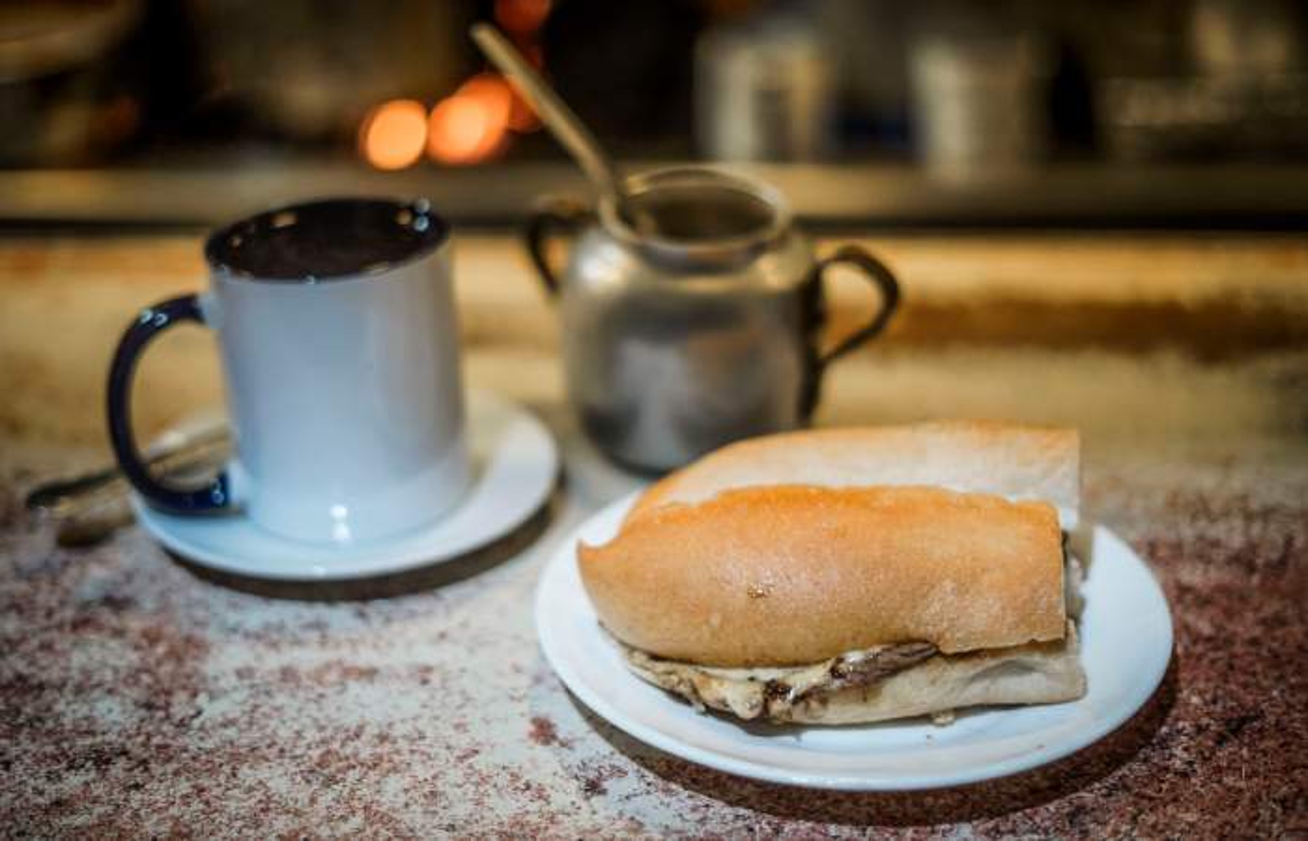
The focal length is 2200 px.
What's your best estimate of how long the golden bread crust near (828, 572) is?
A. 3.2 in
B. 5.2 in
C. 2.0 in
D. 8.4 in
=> B. 5.2 in
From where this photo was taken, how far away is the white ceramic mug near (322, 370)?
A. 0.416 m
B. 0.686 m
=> B. 0.686 m
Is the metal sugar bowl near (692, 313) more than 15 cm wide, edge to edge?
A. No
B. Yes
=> A. No
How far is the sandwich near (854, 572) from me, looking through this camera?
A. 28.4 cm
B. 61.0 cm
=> B. 61.0 cm
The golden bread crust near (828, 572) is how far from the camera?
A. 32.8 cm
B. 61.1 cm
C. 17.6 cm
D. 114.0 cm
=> B. 61.1 cm
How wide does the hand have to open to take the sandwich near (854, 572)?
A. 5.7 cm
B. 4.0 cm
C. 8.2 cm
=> C. 8.2 cm
